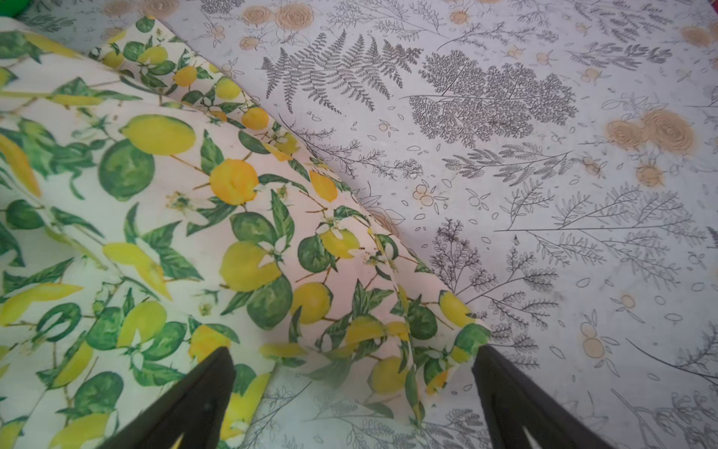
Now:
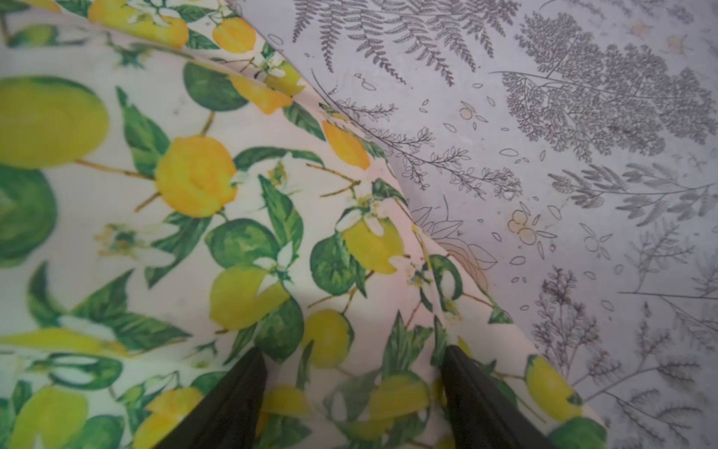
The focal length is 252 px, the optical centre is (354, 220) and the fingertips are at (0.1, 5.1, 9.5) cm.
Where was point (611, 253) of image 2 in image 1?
[489, 205]
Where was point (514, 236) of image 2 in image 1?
[417, 201]
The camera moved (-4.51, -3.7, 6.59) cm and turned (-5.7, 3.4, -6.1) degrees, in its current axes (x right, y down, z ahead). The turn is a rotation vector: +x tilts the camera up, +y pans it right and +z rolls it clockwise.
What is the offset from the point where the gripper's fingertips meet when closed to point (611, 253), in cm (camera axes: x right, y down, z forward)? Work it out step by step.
Same point in image 1: (489, 205)
Lens distortion: small
With the camera's turn undone = (489, 205) rotated by (5.7, -3.4, 6.1) degrees = (473, 194)
Disparity in x = 473 - 611 = -138 px
Pixels from centre = 473 - 354 = 119 px
Depth = (focal length * move right - pixels from centre * move ahead) / disparity = (252 * (-4.51) - 119 * 6.59) / (-138) = (-1136.52 - 784.21) / (-138) = -1920.73 / (-138) = 13.9 cm
Right of the camera ≈ 14.3 cm
Down from the camera ≈ 1.7 cm
Offset = (right, down, depth) - fingertips = (14.3, 1.7, 13.9) - (0.1, 5.1, 9.5) = (14.2, -3.4, 4.4) cm
Would the fingertips close on that exact spot? no
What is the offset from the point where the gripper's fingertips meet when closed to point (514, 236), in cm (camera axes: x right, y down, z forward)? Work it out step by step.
Same point in image 1: (417, 201)
Lens distortion: small
With the camera's turn undone = (417, 201) rotated by (5.7, -3.4, 6.1) degrees = (405, 182)
Disparity in x = 405 - 514 = -109 px
Pixels from centre = 405 - 354 = 51 px
Depth = (focal length * move right - pixels from centre * move ahead) / disparity = (252 * (-4.51) - 51 * 6.59) / (-109) = (-1136.52 - 336.09) / (-109) = -1472.61 / (-109) = 13.5 cm
Right of the camera = (x - centre x) * depth / focal length = (514 - 354) * 13.5 / 252 = 8.6 cm
Down from the camera = (y - centre y) * depth / focal length = (236 - 220) * 13.5 / 252 = 0.9 cm
Offset = (right, down, depth) - fingertips = (8.6, 0.9, 13.5) - (0.1, 5.1, 9.5) = (8.5, -4.2, 4.0) cm
Would the fingertips close on that exact spot? no
